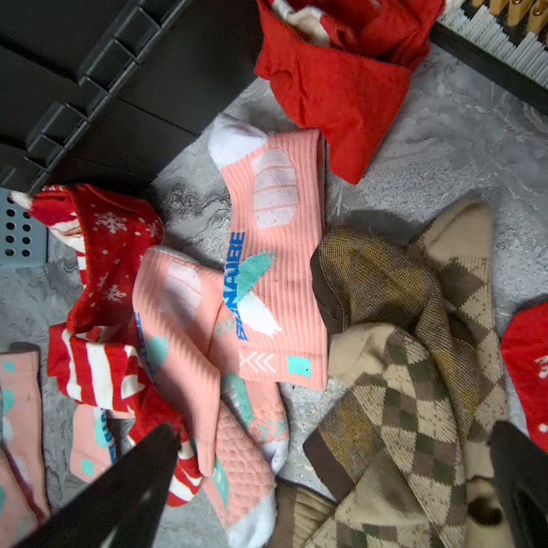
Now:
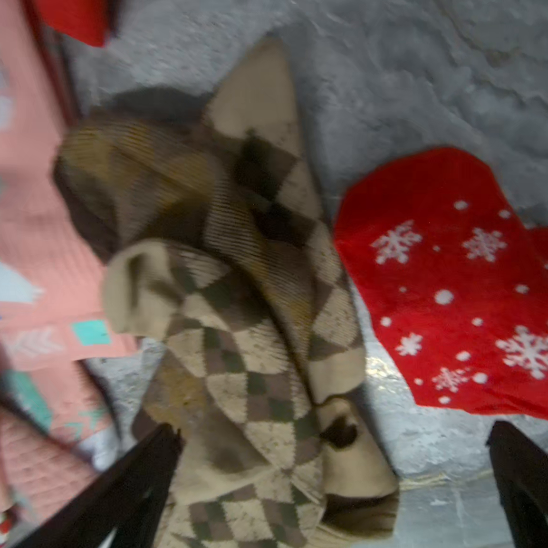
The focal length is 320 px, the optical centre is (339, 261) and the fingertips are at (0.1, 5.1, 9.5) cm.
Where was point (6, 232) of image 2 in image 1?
[272, 288]
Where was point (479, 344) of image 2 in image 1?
out of view
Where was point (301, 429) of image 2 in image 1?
[456, 495]
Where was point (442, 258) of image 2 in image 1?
out of view
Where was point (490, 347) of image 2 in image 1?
out of view
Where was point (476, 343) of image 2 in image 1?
out of view
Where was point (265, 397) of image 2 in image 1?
[432, 458]
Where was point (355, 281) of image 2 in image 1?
[516, 386]
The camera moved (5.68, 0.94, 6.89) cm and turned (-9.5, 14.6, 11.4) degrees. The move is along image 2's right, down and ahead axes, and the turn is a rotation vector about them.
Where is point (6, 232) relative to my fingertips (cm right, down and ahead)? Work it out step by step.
Same point in image 1: (272, 288)
Lens distortion: small
Corrected for the turn = (272, 288) rotated by (9.5, -14.6, -11.4) degrees = (183, 257)
Shift in x = 183 - 6 = 177 px
Pixels from centre = 183 - 339 = -156 px
Depth = (focal length * move right - pixels from centre * move ahead) / shift = (320 * 5.68 - (-156) * 6.89) / 177 = (1817.6 - (-1074.84)) / 177 = 2892.44 / 177 = 16.3 cm
Right of the camera = (x - centre x) * depth / focal length = (6 - 339) * 16.3 / 320 = -17.0 cm
Down from the camera = (y - centre y) * depth / focal length = (232 - 261) * 16.3 / 320 = -1.5 cm
From the fingertips = (right, down, depth) - fingertips = (-17.0, -1.5, 16.3) - (0.1, 5.1, 9.5) = (-17.1, -6.6, 6.8) cm
Between the fingers? no
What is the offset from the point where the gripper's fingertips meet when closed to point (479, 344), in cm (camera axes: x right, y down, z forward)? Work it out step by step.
Same point in image 1: out of view, so can't triangulate
Depth by eye ≈ 15.1 cm
Right of the camera ≈ 6.7 cm
Down from the camera ≈ 3.7 cm
From the fingertips = (right, down, depth) - fingertips = (6.7, 3.7, 15.1) - (0.1, 5.1, 9.5) = (6.6, -1.4, 5.6) cm
Between the fingers? no
